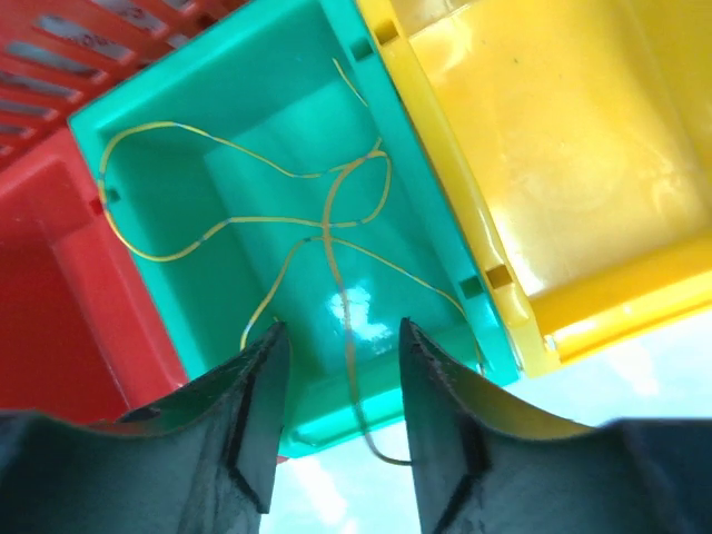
Query: Work out how far the spot at pixel 636,23 is from the camera's viewpoint. [cm]
Result: 19
Query: Work out how far the spot at pixel 250,20 is from the camera's viewpoint. [cm]
Result: 15
Query: Work out how far the spot at pixel 172,156 is from the camera's viewpoint. [cm]
Result: 21
